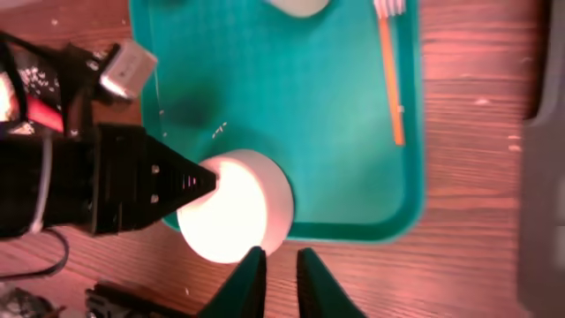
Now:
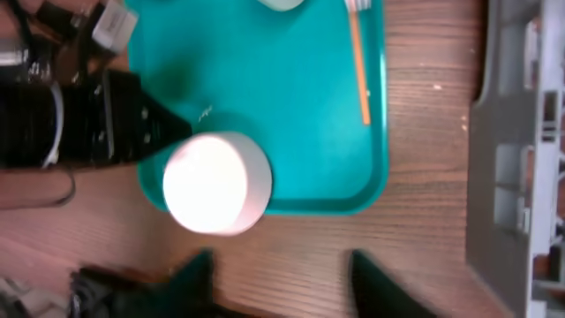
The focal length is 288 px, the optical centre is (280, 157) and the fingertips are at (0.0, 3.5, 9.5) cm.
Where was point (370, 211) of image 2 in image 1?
[403, 239]
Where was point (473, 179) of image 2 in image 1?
[527, 207]
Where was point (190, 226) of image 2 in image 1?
[206, 257]
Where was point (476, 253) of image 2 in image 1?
[531, 291]
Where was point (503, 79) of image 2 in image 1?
out of view
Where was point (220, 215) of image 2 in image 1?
[237, 246]
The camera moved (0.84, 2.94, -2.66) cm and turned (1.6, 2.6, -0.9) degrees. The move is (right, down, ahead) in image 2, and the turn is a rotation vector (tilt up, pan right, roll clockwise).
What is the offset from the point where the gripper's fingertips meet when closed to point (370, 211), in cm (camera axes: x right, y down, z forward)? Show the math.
Match in image 1: (403, 239)
Lens distortion: small
With the camera's turn undone = (403, 239) rotated by (-1.6, -2.6, 0.9) degrees = (387, 248)
Shift in y = 248 - 211 = 37 px
Pixels from centre = 248 - 157 = 91 px
Depth = (focal length × move down - pixels from centre × move ahead) / shift = (288 × 2.94 - 91 × (-2.66)) / 37 = (846.72 - (-242.06)) / 37 = 1088.78 / 37 = 29.4 cm
Right of the camera = (x - centre x) × depth / focal length = (370 - 280) × 29.4 / 288 = 9.2 cm
Down from the camera = (y - centre y) × depth / focal length = (211 - 157) × 29.4 / 288 = 5.5 cm
From the fingertips = (right, down, depth) - fingertips = (9.2, 5.5, 29.4) - (0.0, 3.5, 9.5) = (9.2, 2.0, 19.9) cm
Between the fingers? no
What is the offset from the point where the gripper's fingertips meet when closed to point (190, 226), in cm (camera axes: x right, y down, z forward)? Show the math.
Match in image 1: (206, 257)
Lens distortion: small
With the camera's turn undone = (206, 257) rotated by (-1.6, -2.6, 0.9) degrees = (189, 266)
Shift in y = 266 - 226 = 40 px
Pixels from centre = 266 - 157 = 109 px
Depth = (focal length × move down - pixels from centre × move ahead) / shift = (288 × 2.94 - 109 × (-2.66)) / 40 = (846.72 - (-289.94)) / 40 = 1136.66 / 40 = 28.4 cm
Right of the camera = (x - centre x) × depth / focal length = (190 - 280) × 28.4 / 288 = -8.9 cm
Down from the camera = (y - centre y) × depth / focal length = (226 - 157) × 28.4 / 288 = 6.8 cm
From the fingertips = (right, down, depth) - fingertips = (-8.9, 6.8, 28.4) - (0.0, 3.5, 9.5) = (-8.9, 3.3, 18.9) cm
Between the fingers? no
